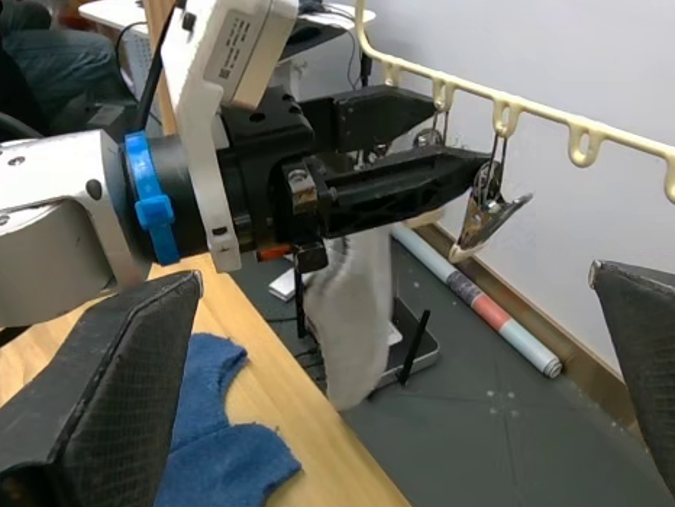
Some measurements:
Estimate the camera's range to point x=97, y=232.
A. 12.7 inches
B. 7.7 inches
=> B.
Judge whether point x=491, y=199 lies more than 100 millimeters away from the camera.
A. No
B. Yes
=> B.
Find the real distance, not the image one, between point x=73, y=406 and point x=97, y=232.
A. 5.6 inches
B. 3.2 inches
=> A.
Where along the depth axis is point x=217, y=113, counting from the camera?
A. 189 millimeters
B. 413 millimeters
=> A.
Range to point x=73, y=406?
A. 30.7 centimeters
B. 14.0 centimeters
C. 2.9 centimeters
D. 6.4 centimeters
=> D.
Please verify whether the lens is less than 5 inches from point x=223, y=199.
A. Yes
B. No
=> B.
